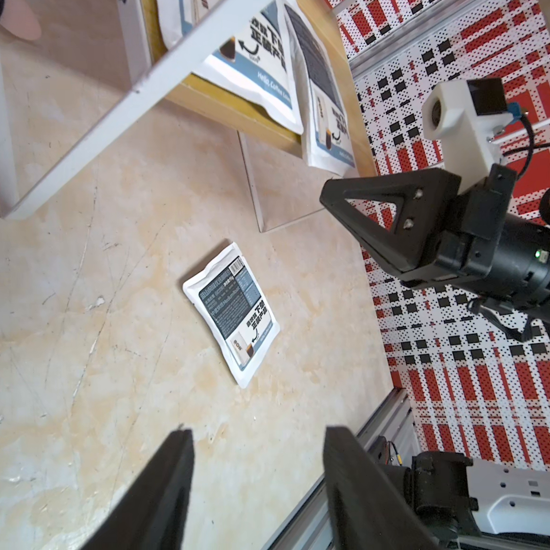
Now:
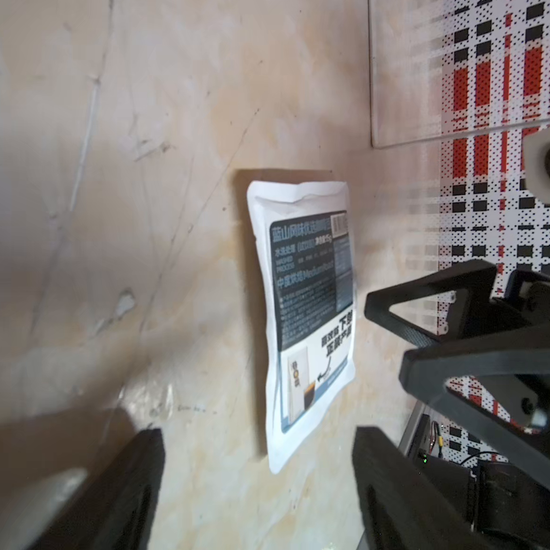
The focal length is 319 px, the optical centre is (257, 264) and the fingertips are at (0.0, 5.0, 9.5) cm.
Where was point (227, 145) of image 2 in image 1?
[147, 241]
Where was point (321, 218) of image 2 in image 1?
[223, 272]
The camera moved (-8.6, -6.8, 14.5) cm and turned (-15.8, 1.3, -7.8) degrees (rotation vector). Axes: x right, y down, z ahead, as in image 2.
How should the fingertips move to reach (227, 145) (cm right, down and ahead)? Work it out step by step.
In image 1: (147, 241)
Lens distortion: small
Corrected for the turn = (147, 241) rotated by (15.8, -1.3, 7.8) degrees = (142, 131)
Shift in x = 142 − 227 = -85 px
Pixels from centre = 142 − 257 = -115 px
Depth = (focal length × move right − pixels from centre × move ahead) ÷ shift = (319 × (-8.6) − (-115) × 14.5) ÷ (-85) = (-2743.4 − (-1667.5)) ÷ (-85) = -1075.9 ÷ (-85) = 12.7 cm
Right of the camera ≈ -1.2 cm
Down from the camera ≈ -4.4 cm
Offset = (right, down, depth) − fingertips = (-1.2, -4.4, 12.7) − (0.0, 5.0, 9.5) = (-1.2, -9.4, 3.2) cm
Would closing now pinch that exact spot? no
